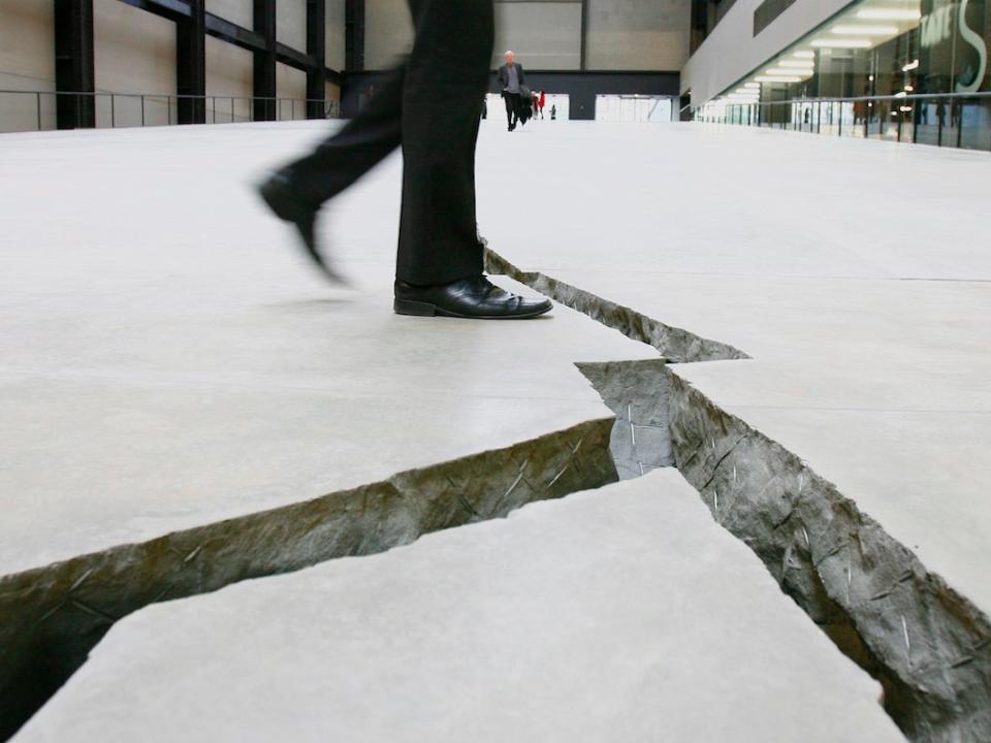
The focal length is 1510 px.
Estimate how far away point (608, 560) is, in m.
1.805
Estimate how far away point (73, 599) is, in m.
1.755
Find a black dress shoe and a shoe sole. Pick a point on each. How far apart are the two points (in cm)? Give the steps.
Black dress shoe: pixel (466, 300), depth ≈ 281.8 cm
Shoe sole: pixel (438, 312), depth ≈ 284.3 cm
Difference across the image ≈ 5.7 cm
Depth difference = 284.3 - 281.8 = 2.5 cm
Total distance = √(difference across the image² + depth difference²) = √(5.7² + 2.5²) = 6.2 cm
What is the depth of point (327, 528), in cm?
188.9
